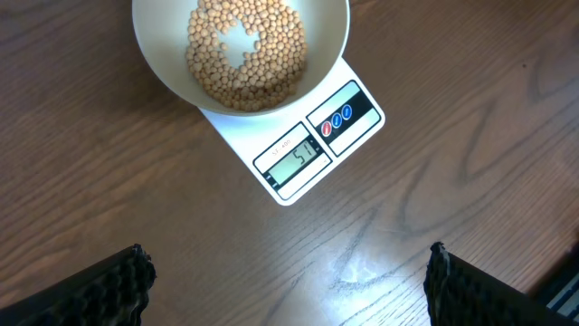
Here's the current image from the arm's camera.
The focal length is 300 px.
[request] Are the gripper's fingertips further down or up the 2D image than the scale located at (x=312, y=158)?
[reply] down
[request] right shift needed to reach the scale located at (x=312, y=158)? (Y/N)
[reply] Y
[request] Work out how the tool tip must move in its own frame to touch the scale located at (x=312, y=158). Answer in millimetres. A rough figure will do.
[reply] 22 to the right / 61 down / 212 forward
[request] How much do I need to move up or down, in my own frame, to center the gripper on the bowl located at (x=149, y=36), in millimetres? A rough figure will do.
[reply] 61 up
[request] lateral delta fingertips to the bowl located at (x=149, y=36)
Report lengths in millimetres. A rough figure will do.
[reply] 112 to the left
